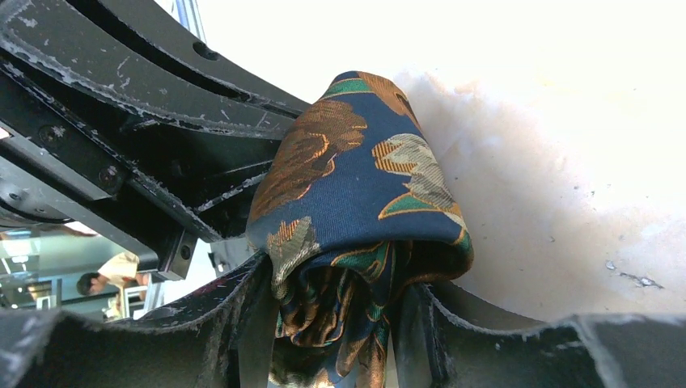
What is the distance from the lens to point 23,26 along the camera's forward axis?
0.264 feet

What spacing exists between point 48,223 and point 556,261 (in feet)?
0.602

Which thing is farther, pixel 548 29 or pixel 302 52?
pixel 302 52

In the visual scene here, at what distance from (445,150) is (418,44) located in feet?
0.142

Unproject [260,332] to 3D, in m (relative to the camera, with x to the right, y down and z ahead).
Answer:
(-0.024, 0.039, 0.101)

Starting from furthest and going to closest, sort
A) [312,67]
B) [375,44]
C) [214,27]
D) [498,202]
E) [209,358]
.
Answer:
[214,27], [312,67], [375,44], [498,202], [209,358]

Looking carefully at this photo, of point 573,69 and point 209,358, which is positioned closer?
point 209,358

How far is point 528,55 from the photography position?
0.326 ft

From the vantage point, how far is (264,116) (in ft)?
0.387

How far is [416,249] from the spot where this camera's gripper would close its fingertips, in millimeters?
51

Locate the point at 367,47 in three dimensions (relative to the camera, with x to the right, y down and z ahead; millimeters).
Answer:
(11, -68, 160)

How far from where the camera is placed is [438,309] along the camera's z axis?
0.246 ft

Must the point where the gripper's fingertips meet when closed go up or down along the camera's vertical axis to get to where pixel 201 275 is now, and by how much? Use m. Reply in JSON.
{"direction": "down", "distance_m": 0.081}

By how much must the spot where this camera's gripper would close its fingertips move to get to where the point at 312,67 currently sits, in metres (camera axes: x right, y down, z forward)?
(-0.014, -0.095, 0.052)

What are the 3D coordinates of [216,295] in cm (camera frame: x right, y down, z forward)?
(-3.1, 2.4, 8.5)

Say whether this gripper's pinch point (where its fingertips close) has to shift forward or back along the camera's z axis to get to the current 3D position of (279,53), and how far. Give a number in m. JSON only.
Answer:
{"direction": "forward", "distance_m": 0.089}

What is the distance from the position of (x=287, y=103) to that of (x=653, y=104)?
103mm

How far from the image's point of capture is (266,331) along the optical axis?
107 mm

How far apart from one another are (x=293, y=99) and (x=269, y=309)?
0.073 metres

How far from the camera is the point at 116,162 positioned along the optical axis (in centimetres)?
10.9

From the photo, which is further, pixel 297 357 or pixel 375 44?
pixel 375 44

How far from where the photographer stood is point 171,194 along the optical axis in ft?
0.408

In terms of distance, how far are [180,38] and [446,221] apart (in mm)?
103

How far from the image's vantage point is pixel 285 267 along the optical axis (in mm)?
91

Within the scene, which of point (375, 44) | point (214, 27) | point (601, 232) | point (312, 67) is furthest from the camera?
point (214, 27)

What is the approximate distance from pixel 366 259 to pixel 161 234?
90 millimetres

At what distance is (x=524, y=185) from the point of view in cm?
10.2
